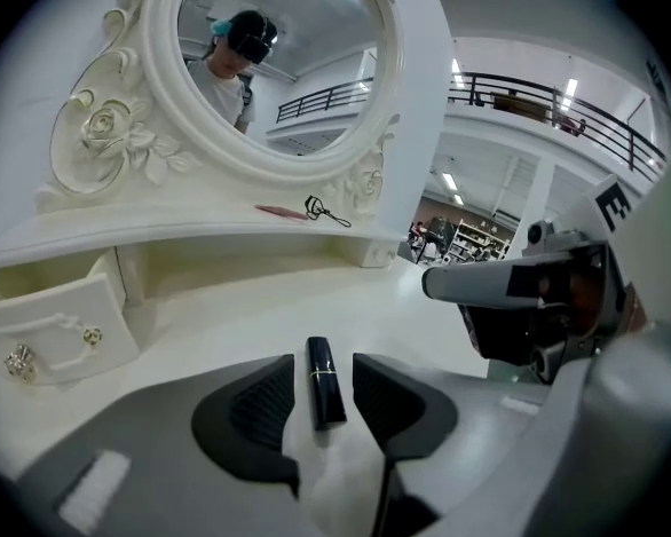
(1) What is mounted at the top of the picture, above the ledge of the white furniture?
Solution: A round-framed mirror
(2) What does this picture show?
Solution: A robotic gripper reaches toward a small black tube on a white vanity table with an ornate mirror, in a large room with an upper balcony.
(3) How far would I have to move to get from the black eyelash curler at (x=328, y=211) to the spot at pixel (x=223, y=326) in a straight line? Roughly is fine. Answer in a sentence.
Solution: The distance of the black eyelash curler at (x=328, y=211) from the spot at pixel (x=223, y=326) is about 0.25 meters.
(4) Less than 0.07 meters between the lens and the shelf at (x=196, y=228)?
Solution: No.
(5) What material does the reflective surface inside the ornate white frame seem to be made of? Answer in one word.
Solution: Glass
